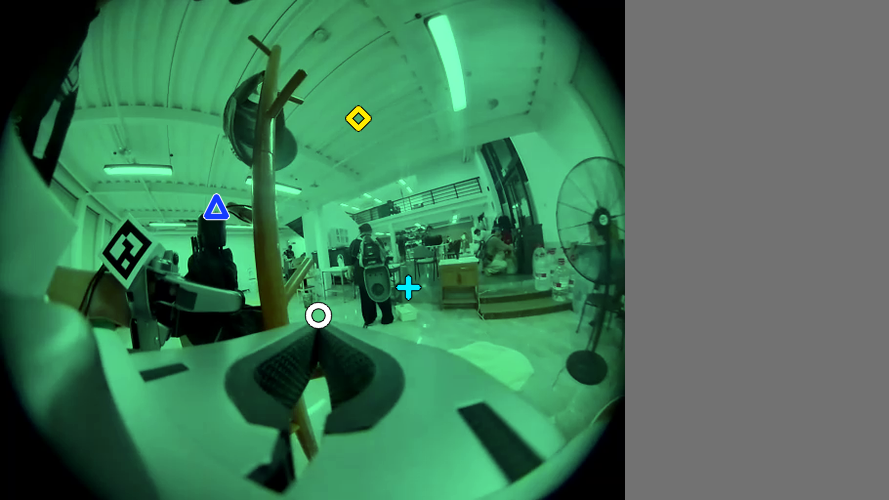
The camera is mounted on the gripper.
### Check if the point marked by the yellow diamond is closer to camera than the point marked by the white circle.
yes

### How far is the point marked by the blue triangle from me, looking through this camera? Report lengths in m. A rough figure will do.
3.7

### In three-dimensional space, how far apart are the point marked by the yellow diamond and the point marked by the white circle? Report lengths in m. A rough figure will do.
3.3

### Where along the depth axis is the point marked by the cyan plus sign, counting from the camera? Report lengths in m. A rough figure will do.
2.7

